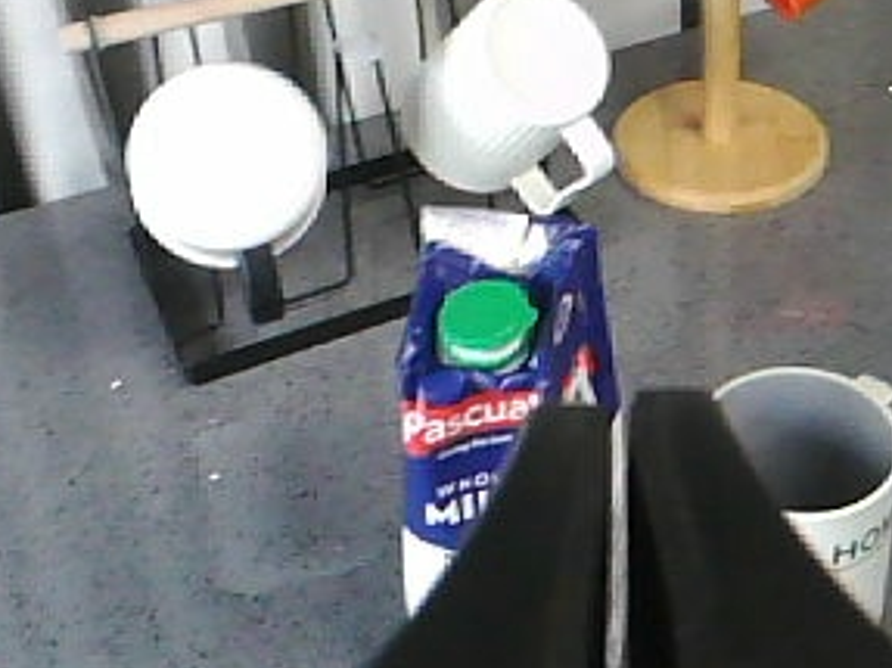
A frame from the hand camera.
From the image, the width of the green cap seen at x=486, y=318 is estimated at 3.2 centimetres.
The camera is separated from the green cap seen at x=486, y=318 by 51.6 centimetres.
